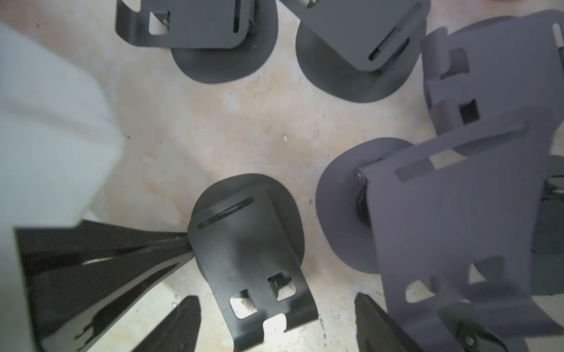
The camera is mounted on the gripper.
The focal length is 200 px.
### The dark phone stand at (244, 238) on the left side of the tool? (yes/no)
yes

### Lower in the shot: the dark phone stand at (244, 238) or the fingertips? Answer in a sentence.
In the shot, the fingertips appear lower than the dark phone stand at (244, 238).

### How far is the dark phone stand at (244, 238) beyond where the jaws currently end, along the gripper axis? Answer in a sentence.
Depth-wise, along the approach, the dark phone stand at (244, 238) lies in front of the fingers by 3.6 cm.

